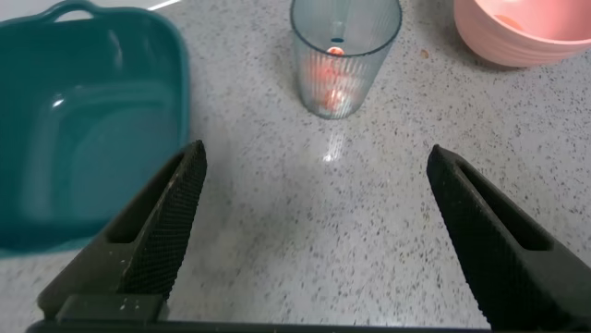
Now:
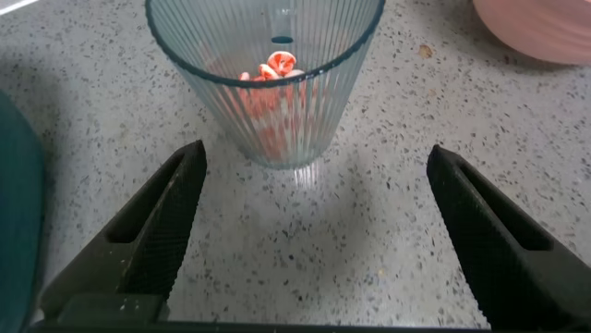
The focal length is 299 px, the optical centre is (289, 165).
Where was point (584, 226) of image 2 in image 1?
[512, 163]
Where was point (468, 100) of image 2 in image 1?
[449, 85]
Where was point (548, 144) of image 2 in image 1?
[496, 115]
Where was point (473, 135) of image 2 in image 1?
[450, 107]
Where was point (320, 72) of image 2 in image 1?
[371, 53]
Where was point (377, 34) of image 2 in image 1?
[395, 40]
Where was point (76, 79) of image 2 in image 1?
[196, 57]
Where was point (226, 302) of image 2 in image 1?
[295, 191]
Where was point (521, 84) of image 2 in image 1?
[483, 78]
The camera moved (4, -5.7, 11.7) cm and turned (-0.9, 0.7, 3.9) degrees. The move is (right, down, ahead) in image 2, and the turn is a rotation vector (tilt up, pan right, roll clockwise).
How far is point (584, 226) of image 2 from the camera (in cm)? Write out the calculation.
Same point in image 1: (512, 163)
Lens distortion: small
Corrected for the turn = (512, 163) rotated by (0.9, -0.7, -3.9) degrees = (506, 143)
Parallax in y = 143 - 226 = -83 px
Pixels from centre = 143 - 165 = -22 px
Depth = (focal length * move down - pixels from centre * move ahead) / parallax = (299 * (-5.7) - (-22) * 11.7) / (-83) = (-1704.3 - (-257.4)) / (-83) = -1446.9 / (-83) = 17.4 cm
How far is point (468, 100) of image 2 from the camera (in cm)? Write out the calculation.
Same point in image 1: (449, 85)
Lens distortion: small
Corrected for the turn = (449, 85) rotated by (0.9, -0.7, -3.9) degrees = (439, 70)
Parallax in y = 70 - 100 = -30 px
Pixels from centre = 70 - 165 = -95 px
Depth = (focal length * move down - pixels from centre * move ahead) / parallax = (299 * (-5.7) - (-95) * 11.7) / (-30) = (-1704.3 - (-1111.5)) / (-30) = -592.8 / (-30) = 19.8 cm
